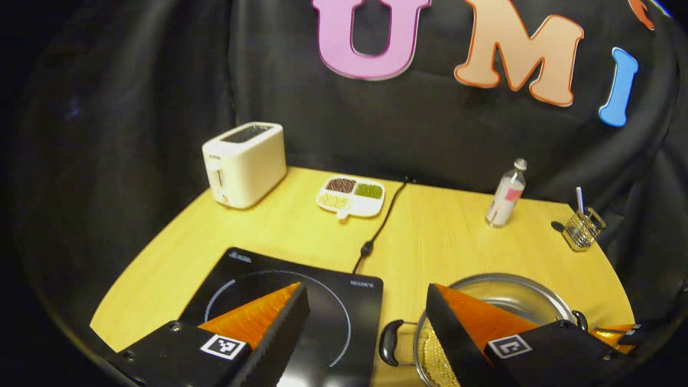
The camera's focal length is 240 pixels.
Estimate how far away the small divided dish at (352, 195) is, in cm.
59.3
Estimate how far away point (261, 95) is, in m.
0.624
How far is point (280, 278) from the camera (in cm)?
31.1
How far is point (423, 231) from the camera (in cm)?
52.0
